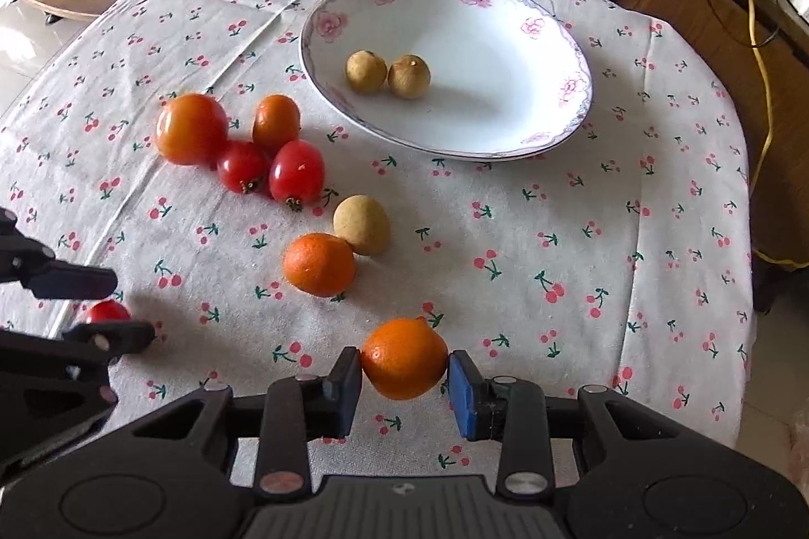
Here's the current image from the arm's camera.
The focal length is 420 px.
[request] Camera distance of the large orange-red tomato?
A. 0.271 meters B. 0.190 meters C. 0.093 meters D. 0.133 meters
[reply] B
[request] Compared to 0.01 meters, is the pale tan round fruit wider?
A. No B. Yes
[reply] B
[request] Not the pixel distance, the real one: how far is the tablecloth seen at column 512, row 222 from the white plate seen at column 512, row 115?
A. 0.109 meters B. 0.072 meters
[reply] B
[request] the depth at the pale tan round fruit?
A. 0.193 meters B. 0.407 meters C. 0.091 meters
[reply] A
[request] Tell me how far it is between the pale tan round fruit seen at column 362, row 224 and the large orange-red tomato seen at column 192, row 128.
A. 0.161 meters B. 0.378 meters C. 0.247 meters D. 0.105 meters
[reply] D
